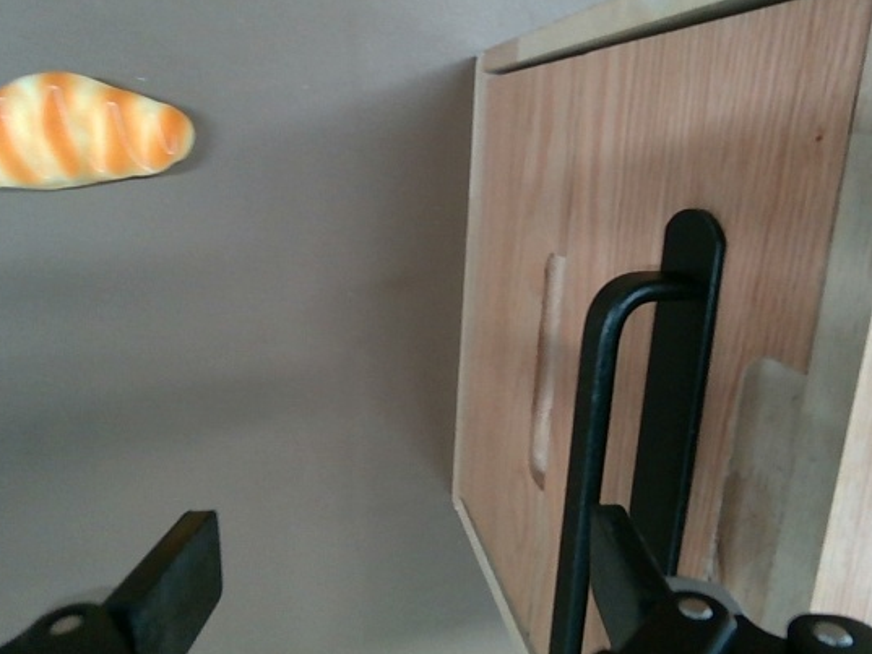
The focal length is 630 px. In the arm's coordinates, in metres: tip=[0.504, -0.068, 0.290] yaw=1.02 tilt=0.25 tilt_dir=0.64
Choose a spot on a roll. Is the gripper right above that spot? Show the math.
Roll: pixel (57, 129)
Where the gripper would land: (332, 262)
Gap right in the image ≈ -0.145 m
Gap up in the image ≈ 0.091 m
Image right, in the arm's axes = (cos(yaw), sin(yaw)) = (cos(1.02), sin(1.02)) = (0.523, 0.852)
Image up, in the arm's axes = (-sin(yaw), cos(yaw)) = (-0.852, 0.523)
Move = gap right * image right + gap up * image up = -0.145 * (0.523, 0.852) + 0.091 * (-0.852, 0.523) = (-0.153, -0.076) m
Target = tip + move = (0.504, -0.068) + (-0.153, -0.076) = (0.351, -0.144) m
Distance to move = sqrt((-0.153)^2 + (-0.076)^2) = 0.171 m
Lined up (within 0.02 m)? 0.171 >= 0.02, so no
